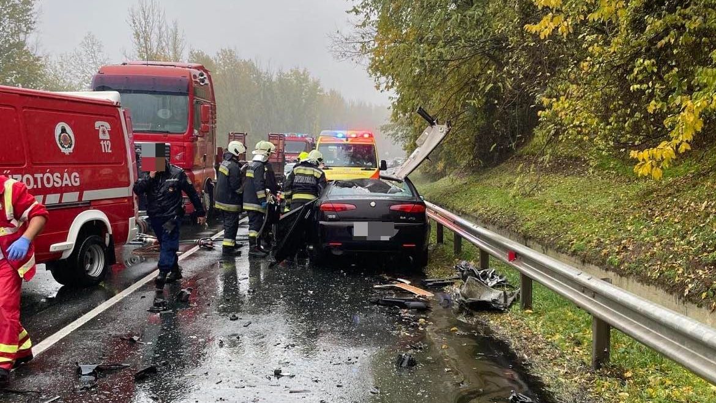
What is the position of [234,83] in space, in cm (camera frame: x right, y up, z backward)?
(-1479, 1410, -6581)

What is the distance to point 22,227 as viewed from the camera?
4.26m

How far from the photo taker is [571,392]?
377 cm

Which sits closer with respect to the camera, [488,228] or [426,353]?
[426,353]

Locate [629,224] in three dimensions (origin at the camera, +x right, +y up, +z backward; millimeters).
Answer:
(3667, -314, -7449)

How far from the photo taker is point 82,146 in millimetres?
6730

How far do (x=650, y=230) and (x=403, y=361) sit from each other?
422 cm

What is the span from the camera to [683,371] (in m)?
4.04

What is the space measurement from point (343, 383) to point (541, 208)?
7.63 m

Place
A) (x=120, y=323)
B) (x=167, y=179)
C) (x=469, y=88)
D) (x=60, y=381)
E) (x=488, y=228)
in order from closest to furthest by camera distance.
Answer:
(x=60, y=381) < (x=120, y=323) < (x=167, y=179) < (x=488, y=228) < (x=469, y=88)

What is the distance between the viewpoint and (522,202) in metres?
11.8

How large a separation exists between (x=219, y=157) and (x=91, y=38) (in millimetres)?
31666

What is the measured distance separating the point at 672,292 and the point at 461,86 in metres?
10.2

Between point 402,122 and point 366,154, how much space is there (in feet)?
29.2

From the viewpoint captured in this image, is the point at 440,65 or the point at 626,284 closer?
the point at 626,284

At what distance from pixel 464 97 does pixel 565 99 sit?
784 cm

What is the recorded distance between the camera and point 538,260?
5.14m

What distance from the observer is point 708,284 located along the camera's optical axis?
4.96 m

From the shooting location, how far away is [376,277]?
759cm

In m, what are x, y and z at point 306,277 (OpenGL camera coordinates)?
(-0.70, -1.04, -7.54)

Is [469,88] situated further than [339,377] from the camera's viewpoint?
Yes

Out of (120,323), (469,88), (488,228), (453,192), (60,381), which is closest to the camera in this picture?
(60,381)

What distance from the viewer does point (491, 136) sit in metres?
17.8
